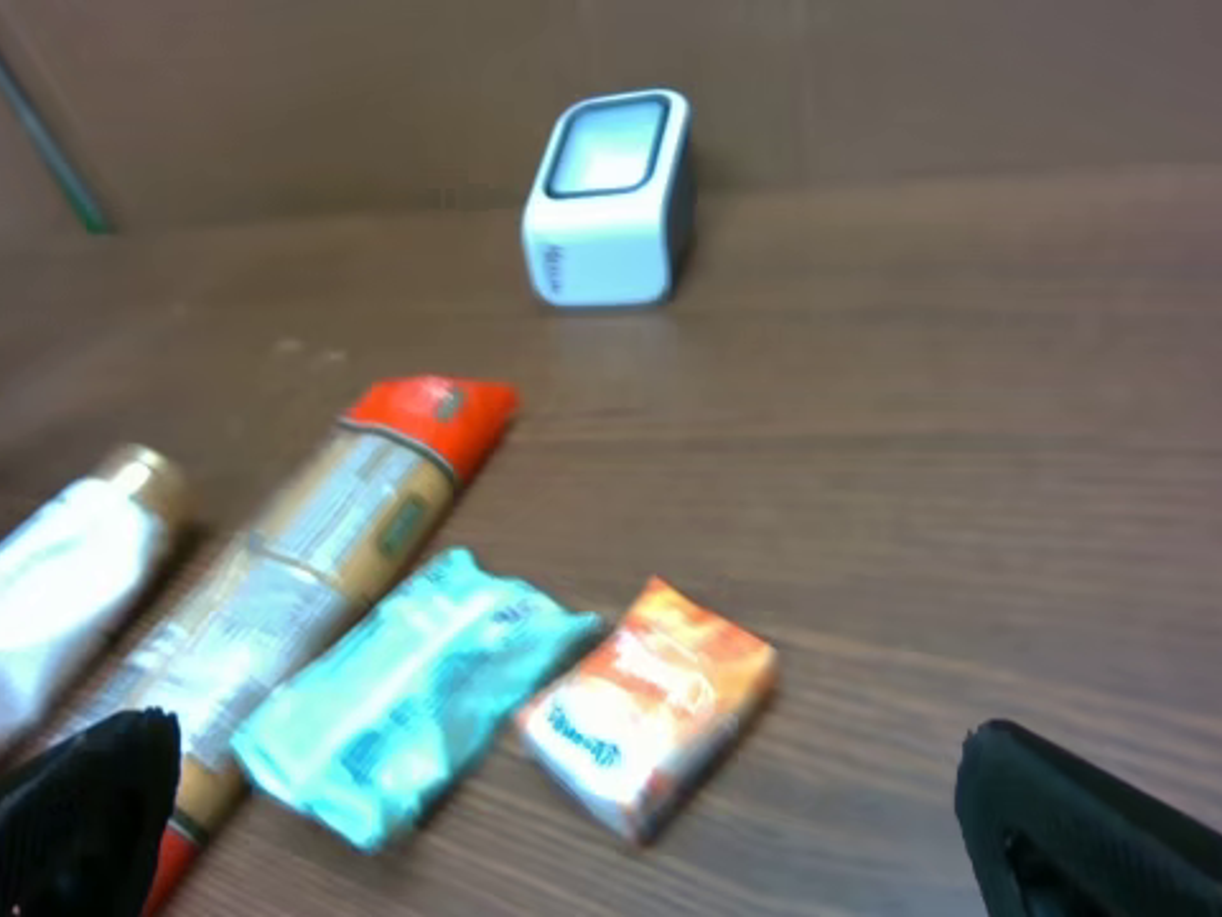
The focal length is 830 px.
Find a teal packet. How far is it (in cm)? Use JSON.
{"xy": [362, 737], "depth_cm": 27.0}
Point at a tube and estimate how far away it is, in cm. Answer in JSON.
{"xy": [24, 622], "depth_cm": 35.3}
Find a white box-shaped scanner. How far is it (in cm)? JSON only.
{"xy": [607, 227], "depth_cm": 47.8}
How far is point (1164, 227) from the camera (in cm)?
43.1
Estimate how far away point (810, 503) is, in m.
0.345
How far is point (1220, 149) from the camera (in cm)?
46.0
